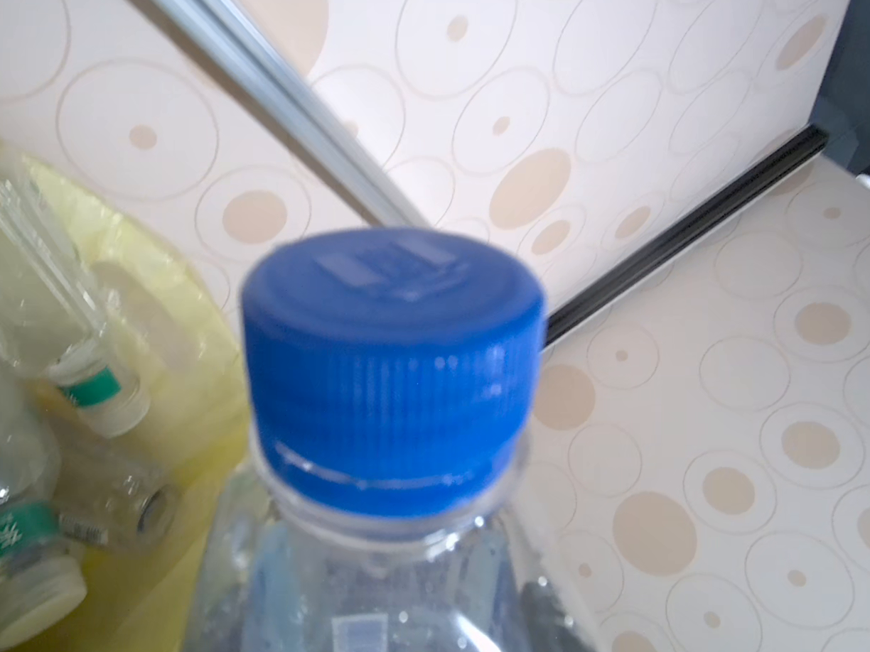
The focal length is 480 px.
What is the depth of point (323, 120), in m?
0.352
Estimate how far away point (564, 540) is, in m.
0.737
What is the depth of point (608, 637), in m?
0.674
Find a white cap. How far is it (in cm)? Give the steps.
Pixel: (36, 596)
Edges: (16, 573), (47, 628)
Apparent size = sqrt((47 - 16)^2 + (628 - 573)^2) = 63 px
Real size: about 3.0 cm
Distance = focal length * real size / apparent size = 480 * 3.0 / 63 = 22.9 cm
